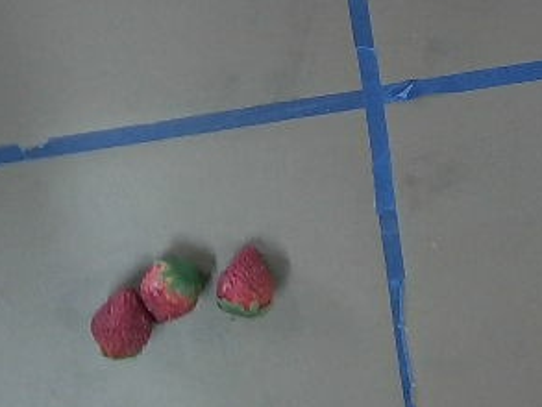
Estimate the distance from the camera to the surface at (250, 389).
Answer:
48.8 centimeters
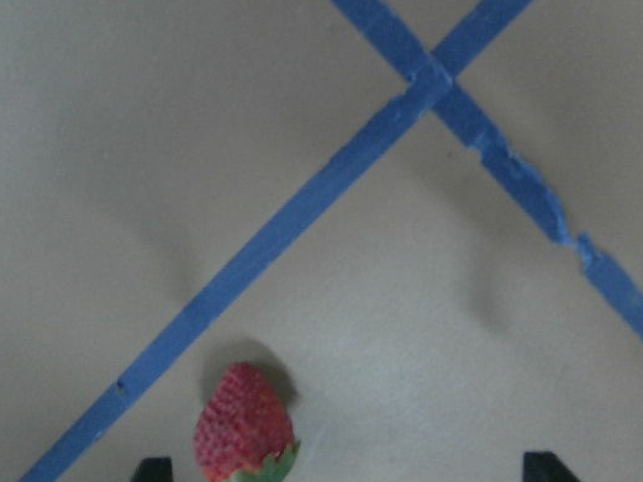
Estimate the distance from the camera to the surface at (130, 460).
Answer:
19.6 centimeters
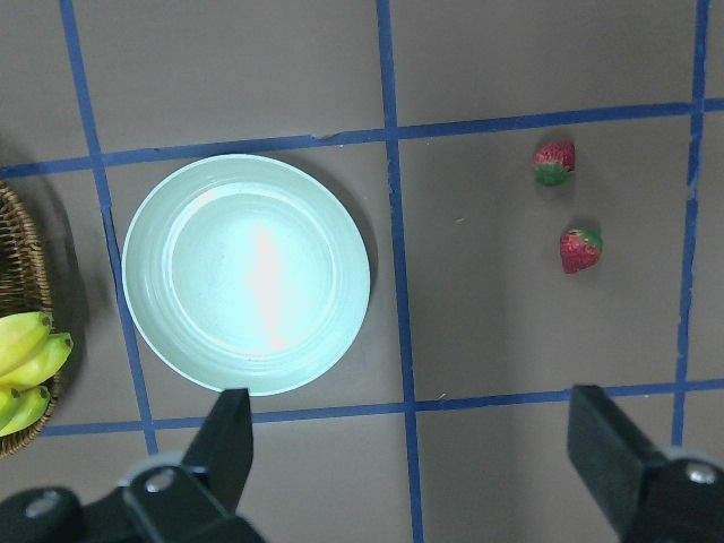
Estimate the distance from the camera to the surface at (276, 138).
Answer:
41.9 centimeters
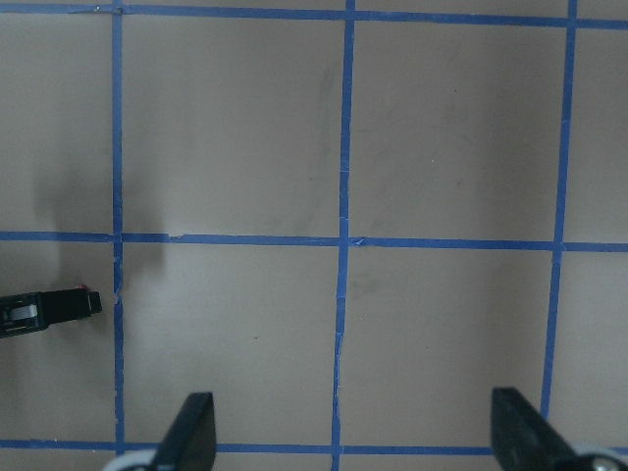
Estimate the distance from the camera to the surface at (22, 453).
Answer:
50.6 centimeters
